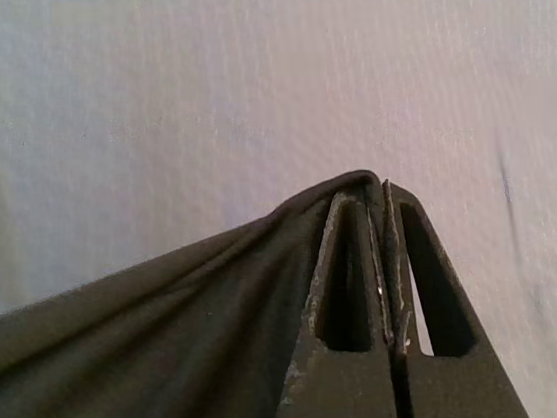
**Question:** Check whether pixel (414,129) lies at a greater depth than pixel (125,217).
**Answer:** yes

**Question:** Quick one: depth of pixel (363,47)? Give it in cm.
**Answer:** 23.8 cm

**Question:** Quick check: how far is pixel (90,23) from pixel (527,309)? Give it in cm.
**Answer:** 22.7 cm

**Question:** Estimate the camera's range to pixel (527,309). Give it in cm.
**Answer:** 22.5 cm

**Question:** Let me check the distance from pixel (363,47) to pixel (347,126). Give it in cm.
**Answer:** 4.4 cm

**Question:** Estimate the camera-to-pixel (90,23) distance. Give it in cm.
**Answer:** 20.3 cm

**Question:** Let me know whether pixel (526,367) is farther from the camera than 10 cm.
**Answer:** yes

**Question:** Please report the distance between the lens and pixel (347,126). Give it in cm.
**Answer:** 22.4 cm

